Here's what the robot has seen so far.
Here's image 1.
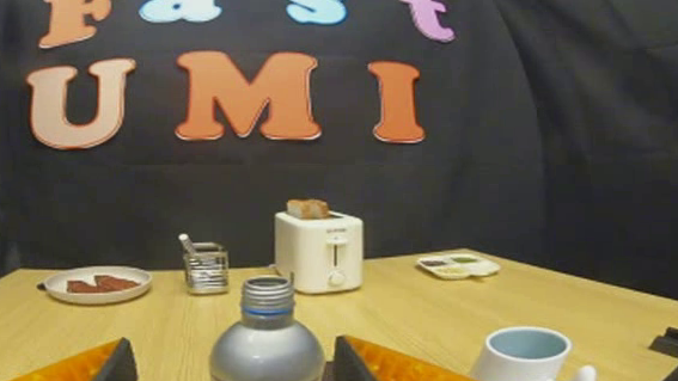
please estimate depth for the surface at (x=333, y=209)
34.0 in from the camera.
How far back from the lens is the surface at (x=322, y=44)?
Roughly 33.7 in from the viewpoint.
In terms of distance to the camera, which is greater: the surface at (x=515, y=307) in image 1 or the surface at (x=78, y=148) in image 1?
The surface at (x=78, y=148) in image 1 is further away.
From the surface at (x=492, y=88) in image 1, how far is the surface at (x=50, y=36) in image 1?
Looks like 45.0 in.
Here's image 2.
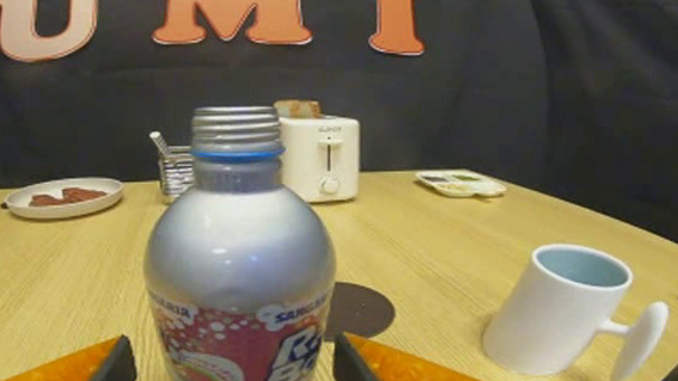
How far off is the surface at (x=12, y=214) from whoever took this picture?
Approximately 15.8 in.
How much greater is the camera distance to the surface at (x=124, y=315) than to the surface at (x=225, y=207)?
About 4.6 in.
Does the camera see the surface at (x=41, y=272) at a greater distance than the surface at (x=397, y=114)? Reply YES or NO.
NO
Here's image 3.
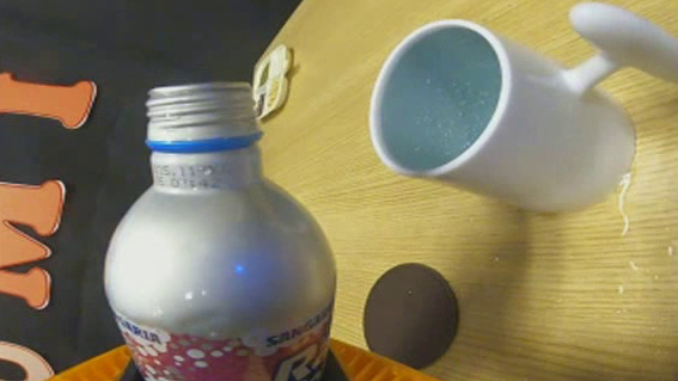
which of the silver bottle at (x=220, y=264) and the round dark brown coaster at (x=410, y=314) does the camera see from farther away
That's the round dark brown coaster.
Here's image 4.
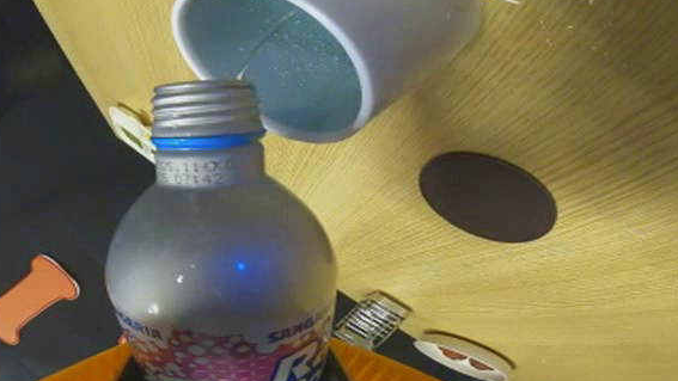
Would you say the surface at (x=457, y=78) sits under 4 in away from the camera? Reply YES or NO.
NO
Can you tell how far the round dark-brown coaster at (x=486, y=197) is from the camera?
About 7.9 in.
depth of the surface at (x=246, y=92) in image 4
Looks like 3.5 in.
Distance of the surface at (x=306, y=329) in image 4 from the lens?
The camera is 3.7 in from the surface at (x=306, y=329) in image 4.
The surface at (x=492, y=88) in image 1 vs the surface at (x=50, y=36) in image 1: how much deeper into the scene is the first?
Roughly 14.0 in.
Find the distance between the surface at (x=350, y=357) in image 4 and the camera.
Looks like 4.6 in.
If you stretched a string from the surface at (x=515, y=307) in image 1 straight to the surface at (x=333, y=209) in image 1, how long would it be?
Just about 18.3 in.
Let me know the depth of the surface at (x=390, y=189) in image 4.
Looks like 9.8 in.
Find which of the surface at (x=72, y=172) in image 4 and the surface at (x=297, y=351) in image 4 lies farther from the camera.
That's the surface at (x=72, y=172) in image 4.
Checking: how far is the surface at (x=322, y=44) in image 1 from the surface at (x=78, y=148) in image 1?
Around 24.1 in, point to point.
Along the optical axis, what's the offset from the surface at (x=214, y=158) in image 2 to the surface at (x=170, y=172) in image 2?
It's 16.2 in deeper.
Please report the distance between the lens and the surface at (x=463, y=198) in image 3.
7.3 in from the camera.
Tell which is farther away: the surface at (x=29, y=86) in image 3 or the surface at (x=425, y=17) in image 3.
It would be the surface at (x=29, y=86) in image 3.
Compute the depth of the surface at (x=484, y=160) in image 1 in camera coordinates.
Around 39.5 in.
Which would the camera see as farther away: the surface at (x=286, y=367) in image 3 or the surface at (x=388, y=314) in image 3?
The surface at (x=388, y=314) in image 3 is deeper.
